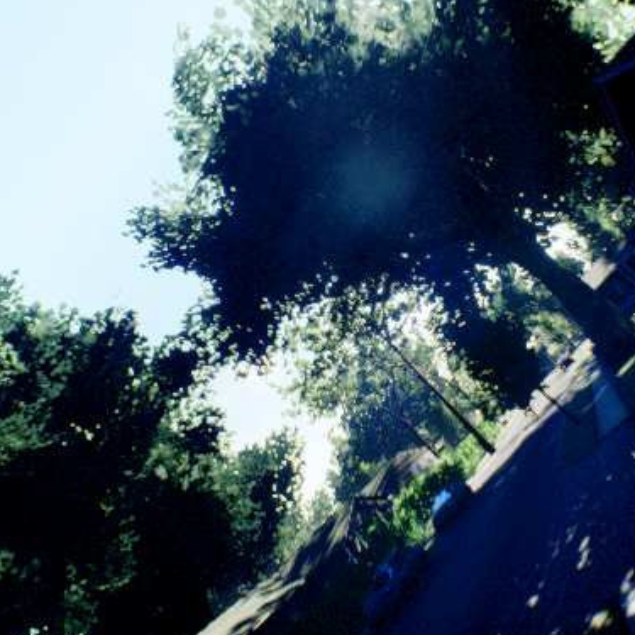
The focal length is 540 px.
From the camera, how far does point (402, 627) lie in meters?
19.5

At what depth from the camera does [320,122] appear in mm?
24068

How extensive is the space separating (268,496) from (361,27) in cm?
4695

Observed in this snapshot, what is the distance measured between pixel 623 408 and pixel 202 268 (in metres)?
22.8

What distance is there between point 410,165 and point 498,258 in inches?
770

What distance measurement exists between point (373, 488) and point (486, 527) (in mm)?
46652

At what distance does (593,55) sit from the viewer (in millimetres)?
22396

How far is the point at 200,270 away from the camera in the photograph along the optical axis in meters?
34.8

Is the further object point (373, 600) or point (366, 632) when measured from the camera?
point (366, 632)

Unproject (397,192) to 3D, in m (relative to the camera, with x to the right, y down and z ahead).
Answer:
(3.62, -5.67, 23.42)

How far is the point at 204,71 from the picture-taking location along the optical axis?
31.5 meters

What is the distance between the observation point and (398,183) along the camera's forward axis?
23676mm

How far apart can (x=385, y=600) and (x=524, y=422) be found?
33625 millimetres

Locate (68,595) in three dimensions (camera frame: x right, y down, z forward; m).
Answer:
(-14.86, 16.63, 36.90)

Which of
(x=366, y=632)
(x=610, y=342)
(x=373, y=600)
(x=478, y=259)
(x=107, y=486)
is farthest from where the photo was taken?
(x=478, y=259)

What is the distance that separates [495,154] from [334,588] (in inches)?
884

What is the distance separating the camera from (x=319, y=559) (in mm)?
44225

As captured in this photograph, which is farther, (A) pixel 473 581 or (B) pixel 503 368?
(B) pixel 503 368

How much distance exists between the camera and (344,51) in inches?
1072

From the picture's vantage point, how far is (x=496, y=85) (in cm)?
2428

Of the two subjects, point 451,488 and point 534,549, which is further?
point 451,488

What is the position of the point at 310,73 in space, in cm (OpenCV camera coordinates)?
(-28, -1292, 2755)

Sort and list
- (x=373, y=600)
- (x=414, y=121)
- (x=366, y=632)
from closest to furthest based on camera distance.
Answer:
(x=373, y=600), (x=366, y=632), (x=414, y=121)
